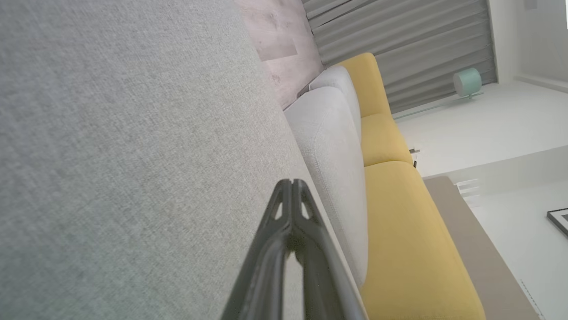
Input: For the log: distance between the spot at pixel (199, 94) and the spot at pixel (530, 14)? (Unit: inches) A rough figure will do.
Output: 152 inches
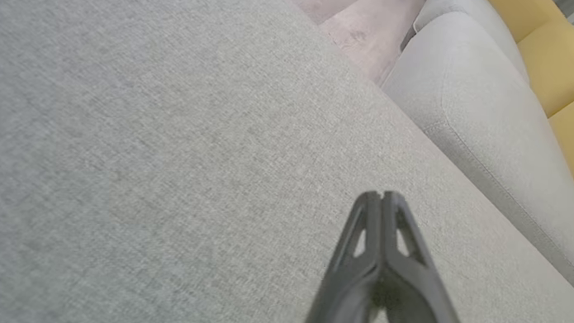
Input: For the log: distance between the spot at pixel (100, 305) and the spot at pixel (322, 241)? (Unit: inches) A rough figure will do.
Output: 4 inches
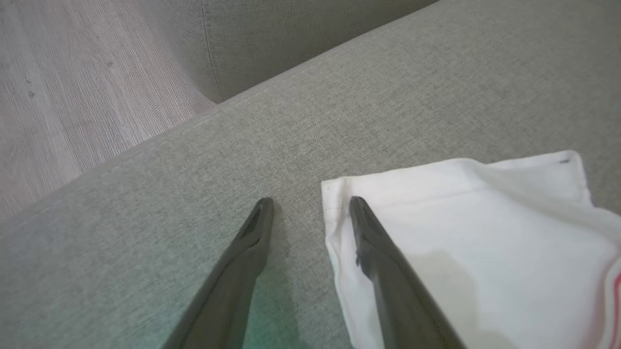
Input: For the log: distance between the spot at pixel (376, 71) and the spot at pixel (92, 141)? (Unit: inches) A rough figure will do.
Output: 21 inches
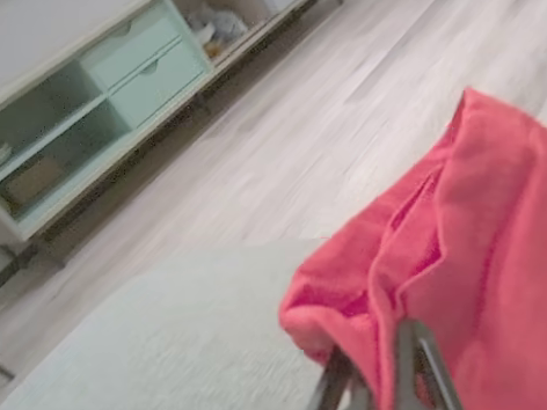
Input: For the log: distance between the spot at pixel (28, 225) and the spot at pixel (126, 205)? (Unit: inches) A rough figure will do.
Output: 13 inches
